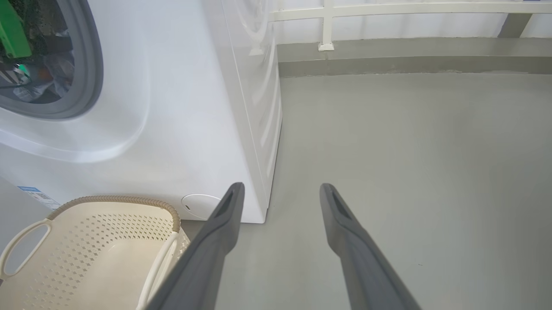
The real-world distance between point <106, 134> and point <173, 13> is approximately 23.9 centimetres.
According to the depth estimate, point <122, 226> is 45.7 centimetres from the camera.
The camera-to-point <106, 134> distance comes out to 32.4 centimetres.
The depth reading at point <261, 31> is 38.8 centimetres.
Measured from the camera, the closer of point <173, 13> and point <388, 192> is point <173, 13>.
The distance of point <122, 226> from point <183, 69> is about 40.6 centimetres.
